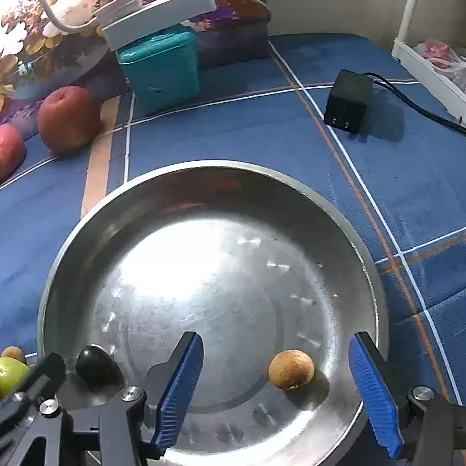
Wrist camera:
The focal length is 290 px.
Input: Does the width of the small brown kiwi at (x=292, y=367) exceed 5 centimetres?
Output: no
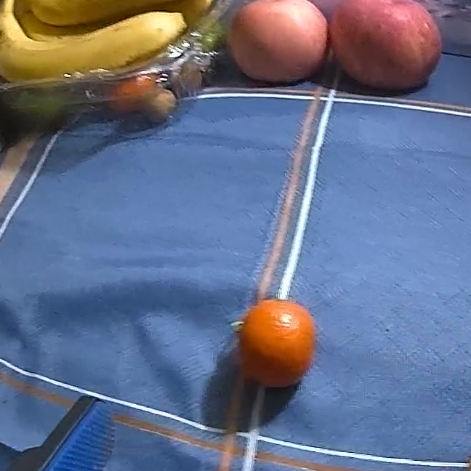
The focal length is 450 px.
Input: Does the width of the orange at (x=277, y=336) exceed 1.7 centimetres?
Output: yes
